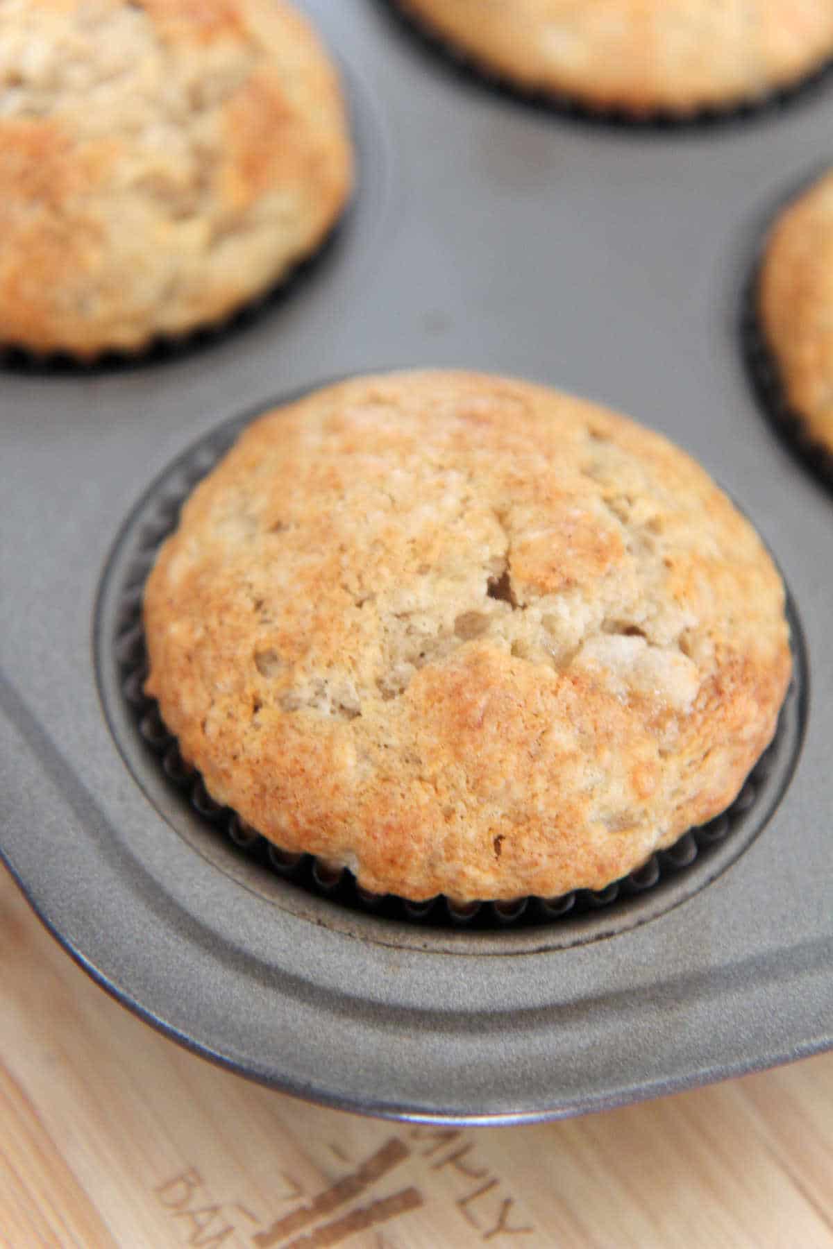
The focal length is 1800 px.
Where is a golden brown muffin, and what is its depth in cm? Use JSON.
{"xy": [465, 637], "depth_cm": 18.4}
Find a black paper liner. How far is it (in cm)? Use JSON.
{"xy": [317, 868], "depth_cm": 18.5}
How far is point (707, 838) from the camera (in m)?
0.190
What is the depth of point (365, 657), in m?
0.182
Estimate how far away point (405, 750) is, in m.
0.179
